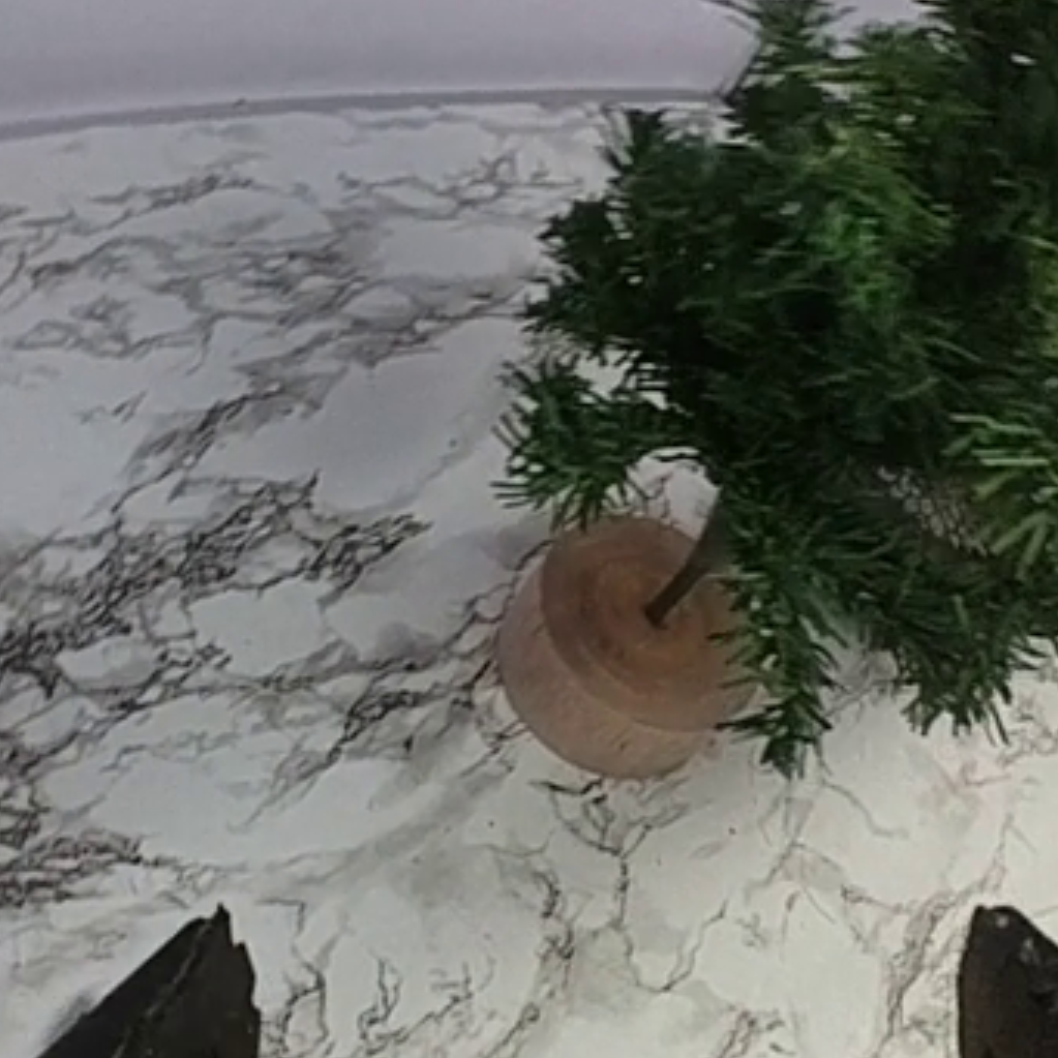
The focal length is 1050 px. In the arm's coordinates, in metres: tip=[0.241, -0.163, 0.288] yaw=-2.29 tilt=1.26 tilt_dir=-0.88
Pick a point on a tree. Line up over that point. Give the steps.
Tree: at (873, 290)
Going straight down, the gripper lands: below the picture
Offset right in the picture ≈ 0.078 m
Offset up in the picture ≈ 0.166 m
Picture right, in the arm's axes = (cos(yaw), sin(yaw)) = (cos(-2.29), sin(-2.29)) = (-0.659, -0.752)
Picture up, in the arm's axes = (-sin(yaw), cos(yaw)) = (0.752, -0.659)
Move = offset right × picture right + offset up × picture up = 0.078 × (-0.659, -0.752) + 0.166 × (0.752, -0.659) = (0.073, -0.168) m
New position = tip + move = (0.241, -0.163) + (0.073, -0.168) = (0.314, -0.331) m
Distance to move = √(0.073² + (-0.168)²) = 0.183 m
Lined up already (within 0.02 m)? 0.183 ≥ 0.02, so no
